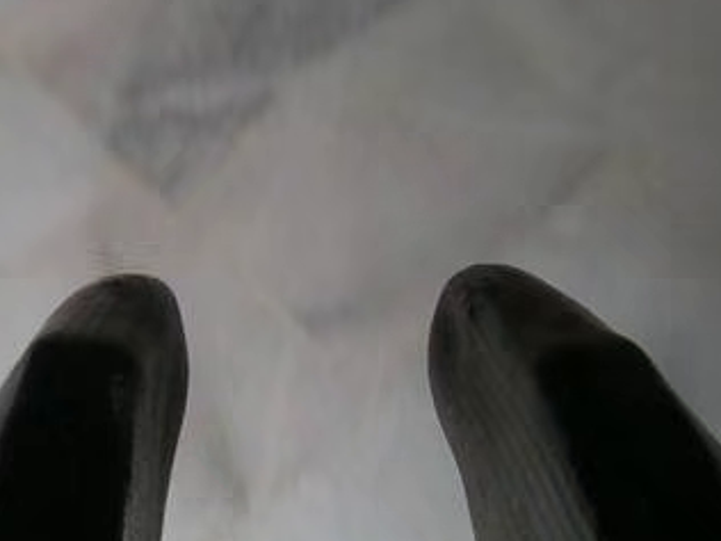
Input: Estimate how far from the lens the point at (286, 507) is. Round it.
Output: around 69 centimetres
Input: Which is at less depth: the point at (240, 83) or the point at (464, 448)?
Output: the point at (464, 448)
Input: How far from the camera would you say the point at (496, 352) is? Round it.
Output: around 8 centimetres
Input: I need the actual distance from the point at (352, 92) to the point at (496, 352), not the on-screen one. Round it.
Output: around 64 centimetres
